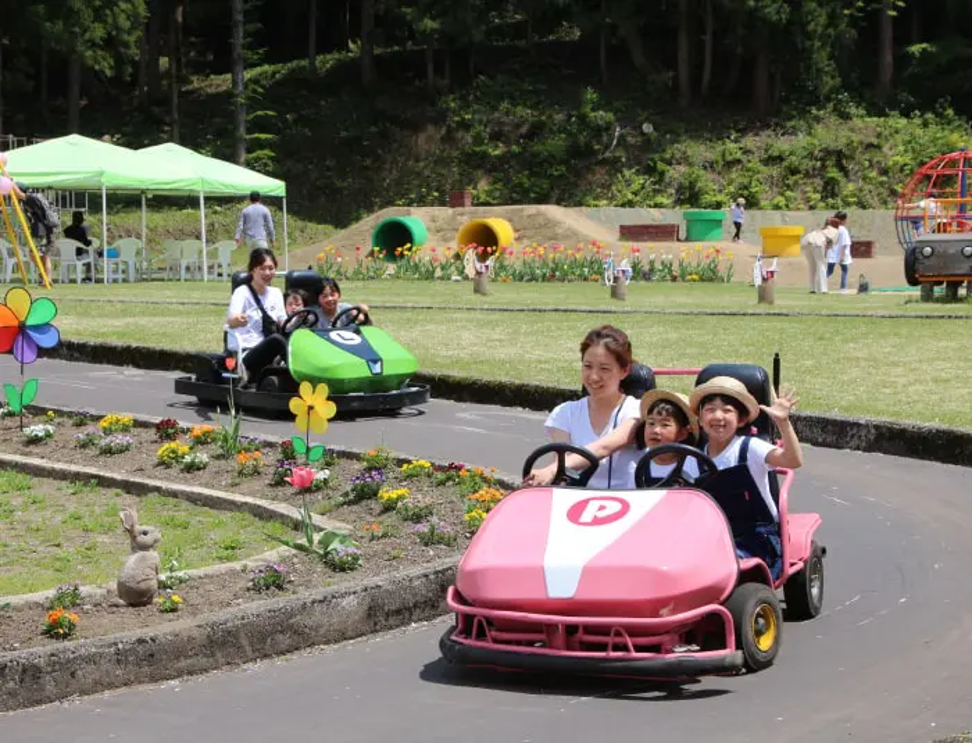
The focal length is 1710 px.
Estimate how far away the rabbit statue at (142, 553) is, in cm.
618.0
